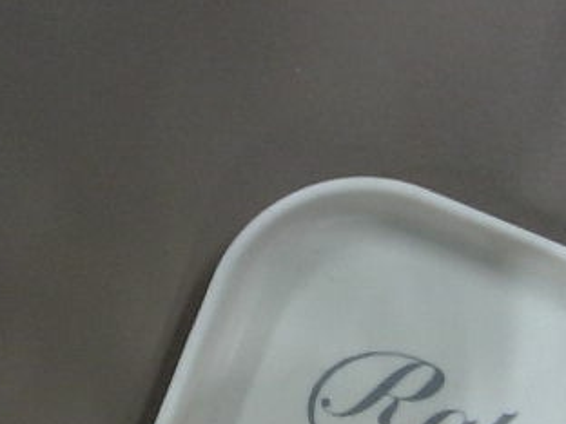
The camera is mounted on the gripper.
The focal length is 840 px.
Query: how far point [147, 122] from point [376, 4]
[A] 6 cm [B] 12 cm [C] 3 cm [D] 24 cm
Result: A
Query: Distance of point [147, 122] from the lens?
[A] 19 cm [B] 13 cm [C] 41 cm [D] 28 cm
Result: A
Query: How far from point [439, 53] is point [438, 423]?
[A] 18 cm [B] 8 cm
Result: B
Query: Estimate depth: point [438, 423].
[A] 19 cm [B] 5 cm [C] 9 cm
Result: A
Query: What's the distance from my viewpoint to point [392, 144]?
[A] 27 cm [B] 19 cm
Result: B
